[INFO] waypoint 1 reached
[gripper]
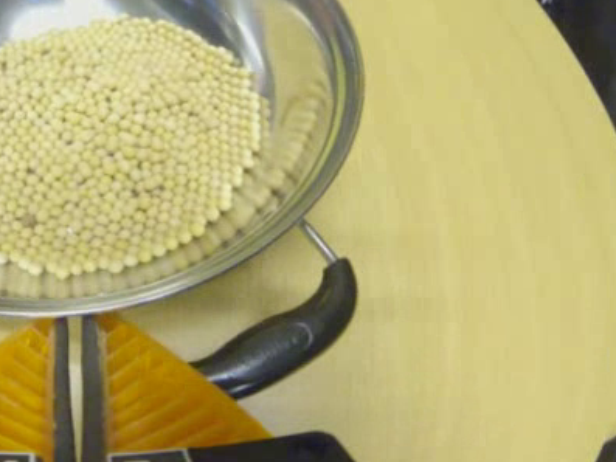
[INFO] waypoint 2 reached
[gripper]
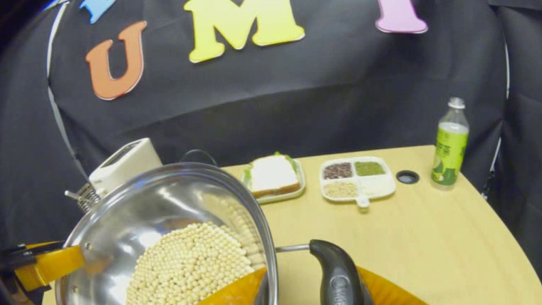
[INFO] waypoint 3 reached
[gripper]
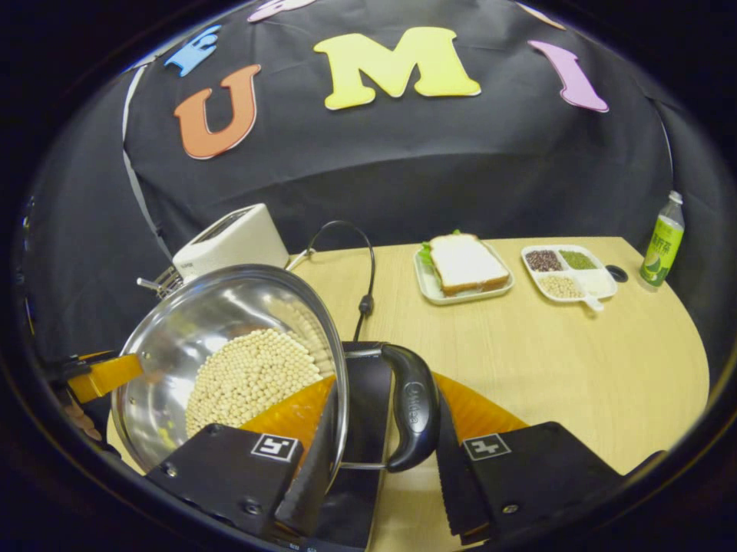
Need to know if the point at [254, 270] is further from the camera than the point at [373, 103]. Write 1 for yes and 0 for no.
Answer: 0
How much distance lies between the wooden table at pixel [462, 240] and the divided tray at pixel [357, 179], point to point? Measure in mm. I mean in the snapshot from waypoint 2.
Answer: 269 mm
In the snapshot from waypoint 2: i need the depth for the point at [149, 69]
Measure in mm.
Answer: 687 mm
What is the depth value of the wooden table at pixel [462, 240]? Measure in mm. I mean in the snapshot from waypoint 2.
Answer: 255 mm
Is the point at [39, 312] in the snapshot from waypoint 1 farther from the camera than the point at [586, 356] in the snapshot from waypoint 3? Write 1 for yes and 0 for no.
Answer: 0
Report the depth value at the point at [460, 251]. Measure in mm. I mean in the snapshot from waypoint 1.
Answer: 275 mm
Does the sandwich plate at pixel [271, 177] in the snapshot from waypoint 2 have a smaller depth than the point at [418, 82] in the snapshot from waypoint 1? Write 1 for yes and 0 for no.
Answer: 0
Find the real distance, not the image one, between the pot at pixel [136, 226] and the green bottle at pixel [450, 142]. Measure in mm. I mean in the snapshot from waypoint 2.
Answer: 523 mm
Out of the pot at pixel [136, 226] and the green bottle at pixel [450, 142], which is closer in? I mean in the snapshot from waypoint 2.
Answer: the pot
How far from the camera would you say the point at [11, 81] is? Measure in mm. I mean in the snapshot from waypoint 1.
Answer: 212 mm
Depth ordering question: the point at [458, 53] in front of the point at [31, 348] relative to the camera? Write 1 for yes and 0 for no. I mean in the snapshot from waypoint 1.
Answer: 0
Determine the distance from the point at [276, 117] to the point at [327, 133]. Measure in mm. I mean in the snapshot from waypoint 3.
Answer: 151 mm
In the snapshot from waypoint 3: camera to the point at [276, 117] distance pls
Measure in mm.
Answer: 471 mm
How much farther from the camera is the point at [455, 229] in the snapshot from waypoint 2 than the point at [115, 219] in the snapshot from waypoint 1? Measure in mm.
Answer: 79 mm
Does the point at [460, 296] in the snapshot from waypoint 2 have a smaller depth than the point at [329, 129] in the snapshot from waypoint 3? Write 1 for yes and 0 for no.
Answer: 1
